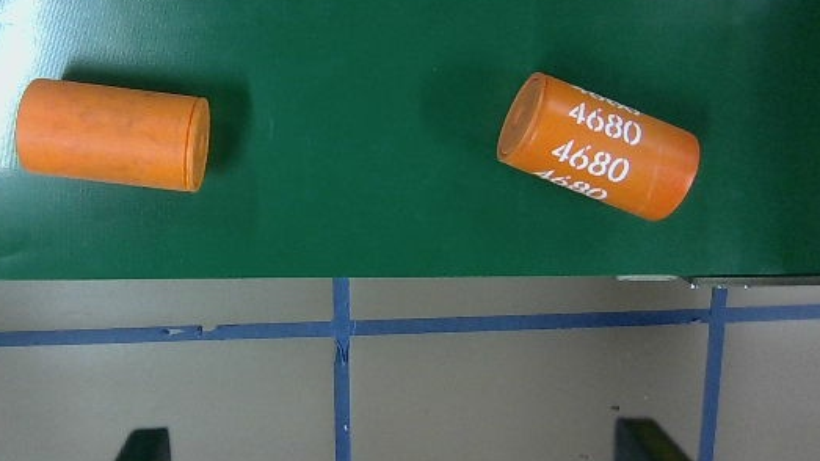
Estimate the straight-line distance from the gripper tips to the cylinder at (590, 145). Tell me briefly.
21.3 centimetres in a straight line.
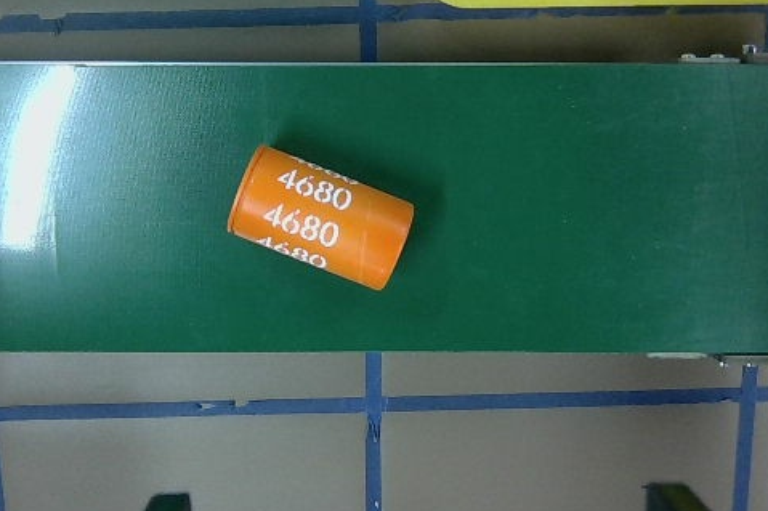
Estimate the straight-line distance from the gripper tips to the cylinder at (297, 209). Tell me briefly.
20.6 centimetres in a straight line.
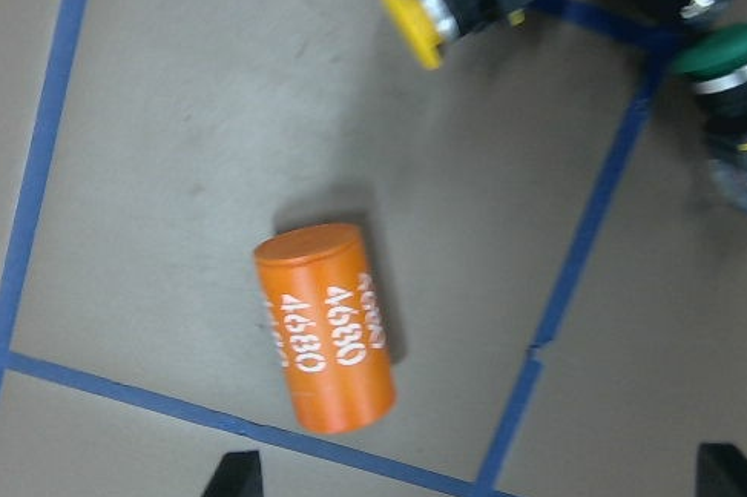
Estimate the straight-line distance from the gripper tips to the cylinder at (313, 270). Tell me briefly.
14.2 centimetres in a straight line.
